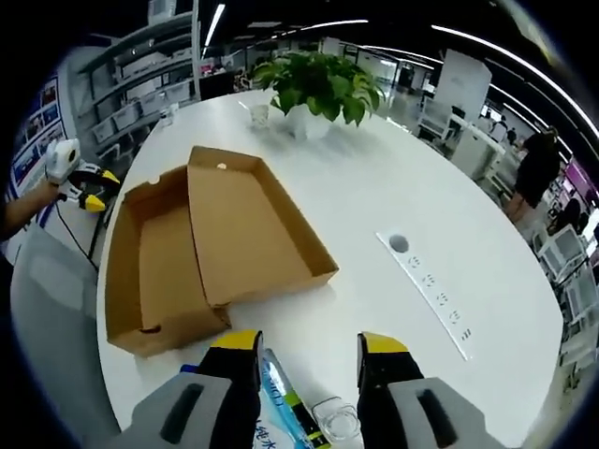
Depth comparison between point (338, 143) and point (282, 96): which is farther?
Point (338, 143)
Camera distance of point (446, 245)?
35 centimetres
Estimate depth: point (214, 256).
21 centimetres
